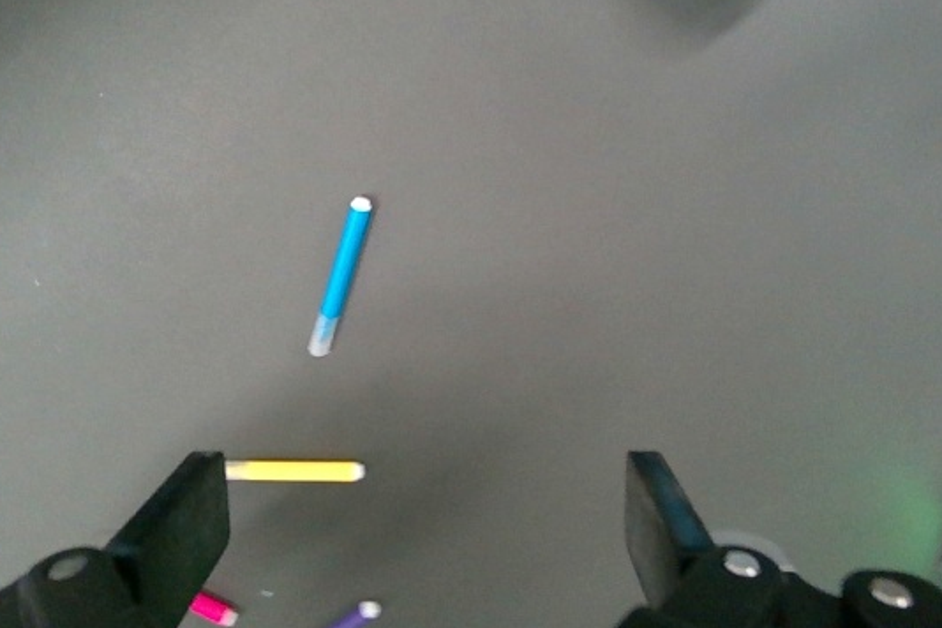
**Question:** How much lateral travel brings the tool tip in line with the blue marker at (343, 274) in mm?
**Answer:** left by 74

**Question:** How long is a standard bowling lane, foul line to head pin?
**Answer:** 60 feet (about 18.3 metres)

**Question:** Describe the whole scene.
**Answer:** A plain grey surface fills the view, with a blue marker lying on its own and a yellow one partly hidden by the left gripper finger. Parts of a pink and a purple one show along the bottom edge. Two black gripper fingers reach in from the lower corners, and there is a faint green glow at the right.

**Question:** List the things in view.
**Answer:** Blue, yellow, pink and purple markers; black gripper fingers; grey surface

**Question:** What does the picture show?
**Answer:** Several colorful markers lie on a plain grey surface beneath a robot gripper's two black fingers.

